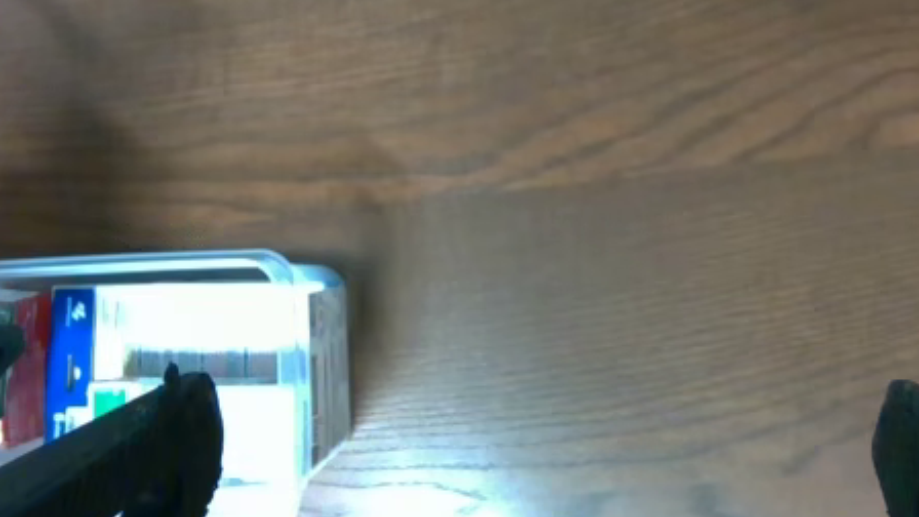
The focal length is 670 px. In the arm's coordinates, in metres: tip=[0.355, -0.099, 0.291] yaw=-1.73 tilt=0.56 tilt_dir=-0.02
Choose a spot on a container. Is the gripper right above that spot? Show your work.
Container: pixel (257, 499)
Spot straight below the gripper: (593, 313)
Gap right in the image ≈ -0.170 m
Gap up in the image ≈ -0.094 m
Image right, in the arm's axes = (cos(yaw), sin(yaw)) = (cos(-1.73), sin(-1.73)) = (-0.159, -0.987)
Image up, in the arm's axes = (-sin(yaw), cos(yaw)) = (0.987, -0.159)
Move = gap right × image right + gap up × image up = -0.170 × (-0.159, -0.987) + (-0.094) × (0.987, -0.159) = (-0.066, 0.183) m
Goal = tip + move = (0.355, -0.099) + (-0.066, 0.183) = (0.289, 0.084) m
Distance to move = √((-0.066)² + 0.183²) = 0.195 m
Lined up (within 0.02 m)? 0.195 ≥ 0.02, so no
